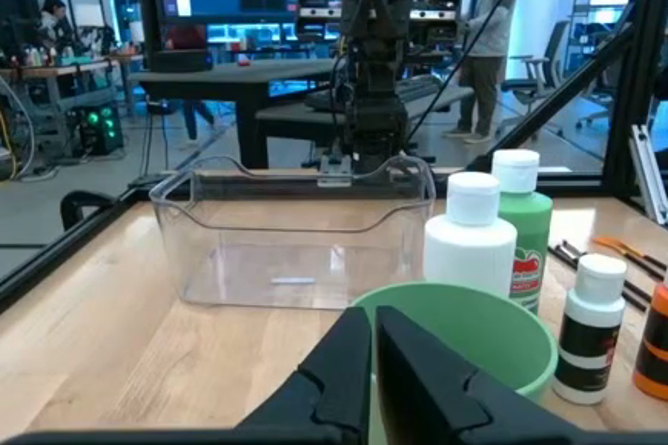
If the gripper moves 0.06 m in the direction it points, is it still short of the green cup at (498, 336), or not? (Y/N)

Y

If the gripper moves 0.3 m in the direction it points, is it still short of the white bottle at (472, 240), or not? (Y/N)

N

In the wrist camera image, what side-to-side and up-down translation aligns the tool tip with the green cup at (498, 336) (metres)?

0.069 m right / 0.062 m down

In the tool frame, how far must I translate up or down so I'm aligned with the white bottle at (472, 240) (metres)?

0.035 m down

